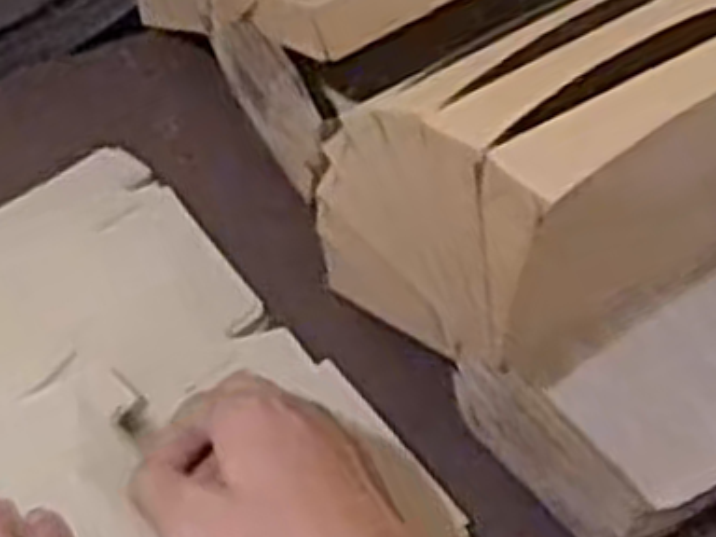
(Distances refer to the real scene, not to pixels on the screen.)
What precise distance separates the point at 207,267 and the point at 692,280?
0.236 m

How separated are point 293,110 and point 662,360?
0.703 feet

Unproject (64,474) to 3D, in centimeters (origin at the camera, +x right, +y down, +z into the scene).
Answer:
(-12.9, 9.1, 63.0)

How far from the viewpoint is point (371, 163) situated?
600 millimetres

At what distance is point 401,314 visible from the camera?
2.107ft

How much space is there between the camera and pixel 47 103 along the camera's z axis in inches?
32.26

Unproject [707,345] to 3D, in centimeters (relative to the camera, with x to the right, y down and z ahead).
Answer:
(16.2, 3.6, 65.9)

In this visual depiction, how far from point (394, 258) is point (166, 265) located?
0.140 m

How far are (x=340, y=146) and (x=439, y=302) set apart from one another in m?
0.082

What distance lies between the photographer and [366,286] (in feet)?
2.176

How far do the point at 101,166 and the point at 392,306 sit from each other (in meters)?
0.192

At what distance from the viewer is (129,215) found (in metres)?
0.729

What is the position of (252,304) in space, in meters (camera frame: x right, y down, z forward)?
(-0.051, 0.018, 0.688)

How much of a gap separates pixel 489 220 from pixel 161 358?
0.204m

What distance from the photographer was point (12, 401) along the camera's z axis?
0.659 metres

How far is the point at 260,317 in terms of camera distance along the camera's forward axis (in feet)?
2.254

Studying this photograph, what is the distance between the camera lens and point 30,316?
2.262 ft

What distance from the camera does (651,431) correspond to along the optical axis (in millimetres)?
625
